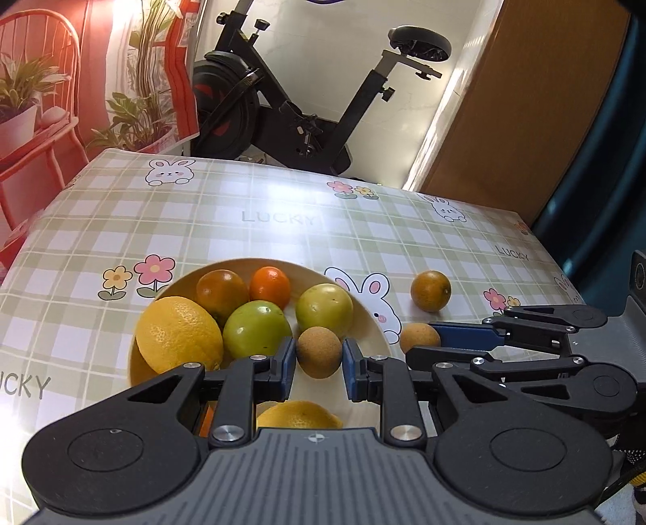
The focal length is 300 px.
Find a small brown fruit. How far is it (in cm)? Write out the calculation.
Location: (318, 352)
Edges: (319, 326), (319, 379)
Apparent span = 379 - 326 = 53 px
Actual span: about 2.6 cm
Depth = focal length * actual span / apparent span = 300 * 2.6 / 53 = 14.7 cm
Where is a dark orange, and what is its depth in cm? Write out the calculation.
Location: (430, 291)
Edges: (426, 311), (435, 270)
Apparent span = sqrt((435 - 426)^2 + (311 - 270)^2) = 42 px
Actual span: about 4.3 cm
Depth = focal length * actual span / apparent span = 300 * 4.3 / 42 = 30.7 cm
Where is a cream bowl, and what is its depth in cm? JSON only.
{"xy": [372, 318], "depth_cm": 24.5}
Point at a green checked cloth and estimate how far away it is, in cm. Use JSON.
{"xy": [250, 225], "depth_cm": 33.3}
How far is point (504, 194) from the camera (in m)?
0.624
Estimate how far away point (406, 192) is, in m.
0.502
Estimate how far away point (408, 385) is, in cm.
8.1
